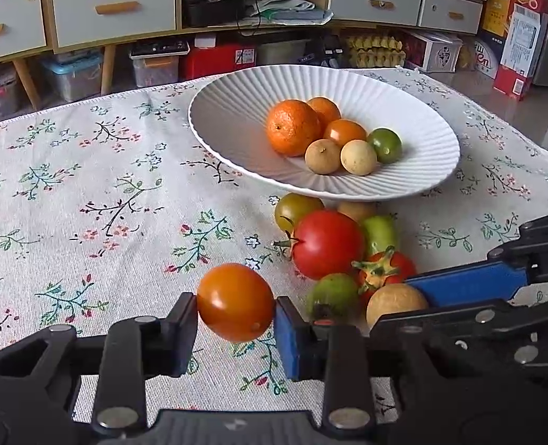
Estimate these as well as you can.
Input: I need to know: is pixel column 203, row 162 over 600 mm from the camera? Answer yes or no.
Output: No.
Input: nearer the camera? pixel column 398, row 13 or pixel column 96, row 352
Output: pixel column 96, row 352
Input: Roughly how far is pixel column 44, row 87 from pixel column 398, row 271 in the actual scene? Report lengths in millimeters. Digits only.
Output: 1245
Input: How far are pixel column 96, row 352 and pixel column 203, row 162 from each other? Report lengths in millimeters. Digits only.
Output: 212
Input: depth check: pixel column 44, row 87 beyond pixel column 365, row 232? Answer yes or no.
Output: Yes.
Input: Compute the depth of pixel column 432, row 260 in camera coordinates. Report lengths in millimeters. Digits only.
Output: 241
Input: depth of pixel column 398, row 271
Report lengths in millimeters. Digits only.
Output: 188
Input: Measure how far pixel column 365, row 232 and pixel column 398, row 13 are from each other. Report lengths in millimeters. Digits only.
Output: 1493
